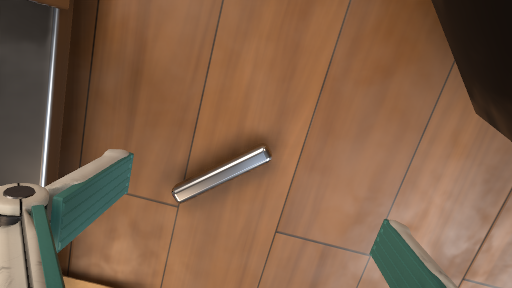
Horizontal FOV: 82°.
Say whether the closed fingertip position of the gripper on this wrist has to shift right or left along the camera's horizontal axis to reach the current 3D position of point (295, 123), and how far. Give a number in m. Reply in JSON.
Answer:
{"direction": "right", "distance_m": 0.036}

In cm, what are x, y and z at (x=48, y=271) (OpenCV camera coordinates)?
(-5.4, 3.3, 7.6)

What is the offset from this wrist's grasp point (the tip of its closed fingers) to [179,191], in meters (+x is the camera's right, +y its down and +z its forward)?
(-0.070, 0.009, 0.100)

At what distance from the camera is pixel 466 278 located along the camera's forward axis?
304mm

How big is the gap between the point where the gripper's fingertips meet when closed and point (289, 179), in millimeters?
117

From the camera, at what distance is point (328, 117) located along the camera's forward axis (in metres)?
0.265

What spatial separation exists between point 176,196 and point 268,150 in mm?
94

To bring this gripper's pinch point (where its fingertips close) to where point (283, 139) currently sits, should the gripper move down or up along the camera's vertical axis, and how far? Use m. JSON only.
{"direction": "up", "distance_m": 0.039}

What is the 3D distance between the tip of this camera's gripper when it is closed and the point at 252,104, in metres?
0.118

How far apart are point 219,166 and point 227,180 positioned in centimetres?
1.4

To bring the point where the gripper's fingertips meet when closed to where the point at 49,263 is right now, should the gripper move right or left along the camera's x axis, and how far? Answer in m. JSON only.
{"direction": "left", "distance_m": 0.055}

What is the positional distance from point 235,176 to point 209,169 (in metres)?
0.025

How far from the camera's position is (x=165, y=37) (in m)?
0.251

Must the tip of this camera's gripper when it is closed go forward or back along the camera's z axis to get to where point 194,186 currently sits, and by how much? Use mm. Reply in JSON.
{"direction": "forward", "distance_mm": 97}

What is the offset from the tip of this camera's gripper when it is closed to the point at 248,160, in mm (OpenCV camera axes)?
(-7, -20, 89)

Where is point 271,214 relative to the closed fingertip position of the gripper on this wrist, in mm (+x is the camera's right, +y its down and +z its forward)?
(15, 35, 122)

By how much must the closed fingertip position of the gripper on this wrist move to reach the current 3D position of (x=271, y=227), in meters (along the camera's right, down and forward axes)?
(0.015, 0.049, 0.126)

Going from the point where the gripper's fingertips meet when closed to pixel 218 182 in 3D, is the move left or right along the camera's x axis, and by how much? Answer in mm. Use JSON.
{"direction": "left", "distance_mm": 34}

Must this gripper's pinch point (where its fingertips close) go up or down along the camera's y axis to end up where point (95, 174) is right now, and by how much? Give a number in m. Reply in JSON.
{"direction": "up", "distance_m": 0.021}

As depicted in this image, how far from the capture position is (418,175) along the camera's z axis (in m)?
0.276
